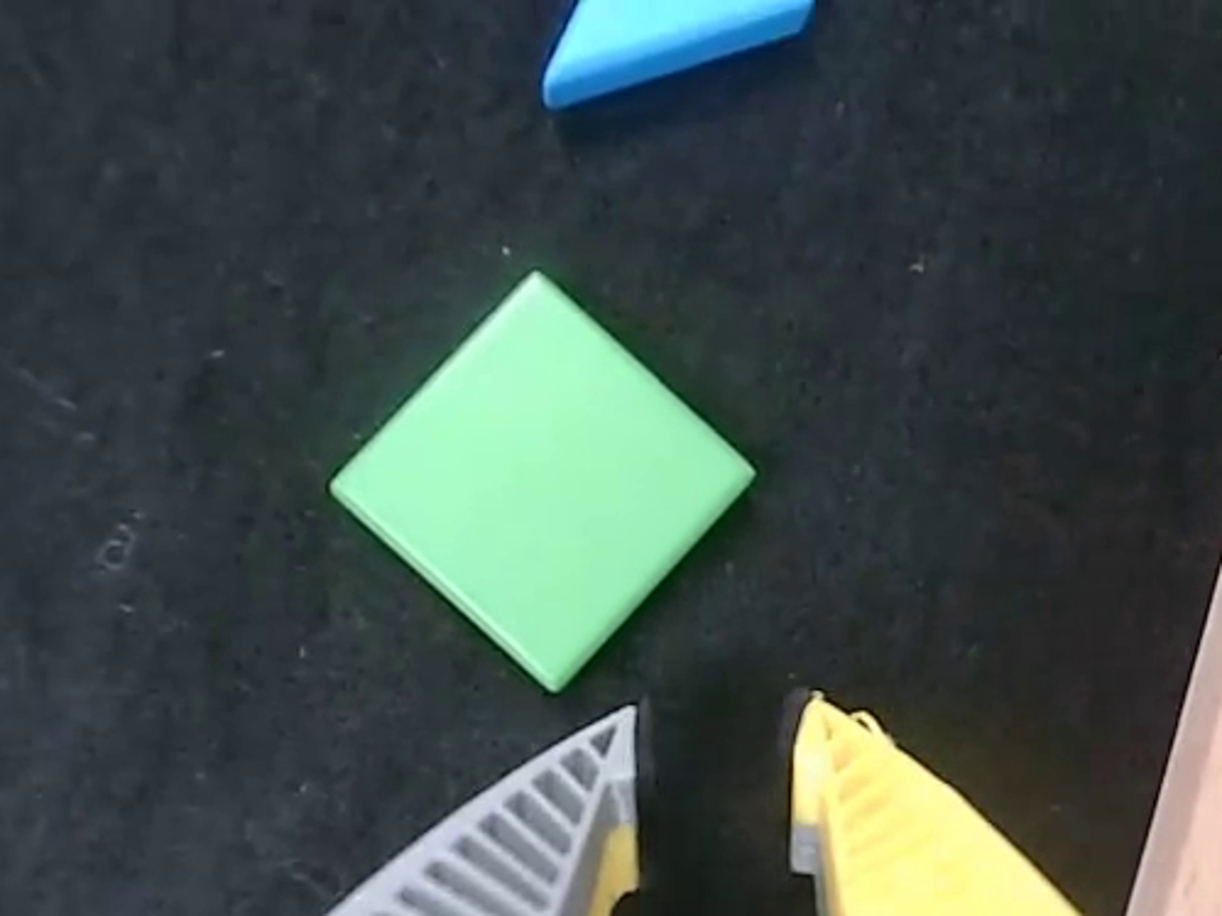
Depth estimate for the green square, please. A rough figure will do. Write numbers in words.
thirteen centimetres

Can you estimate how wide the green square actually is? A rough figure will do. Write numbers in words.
three centimetres

